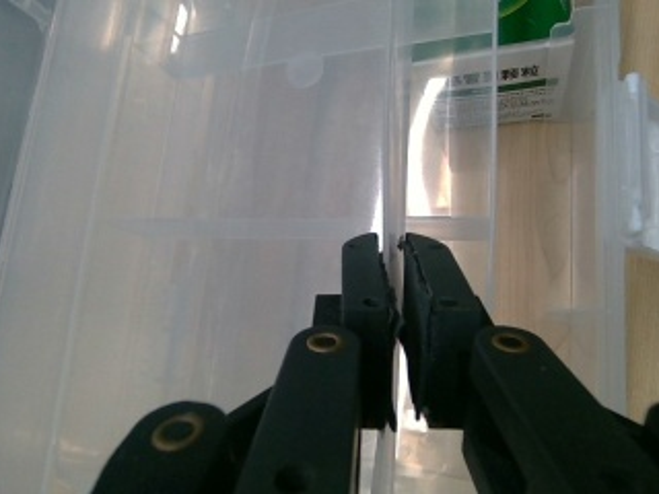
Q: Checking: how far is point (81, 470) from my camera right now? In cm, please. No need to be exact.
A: 21
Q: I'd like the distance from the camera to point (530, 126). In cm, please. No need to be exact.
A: 27
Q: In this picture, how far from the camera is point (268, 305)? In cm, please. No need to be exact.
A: 19
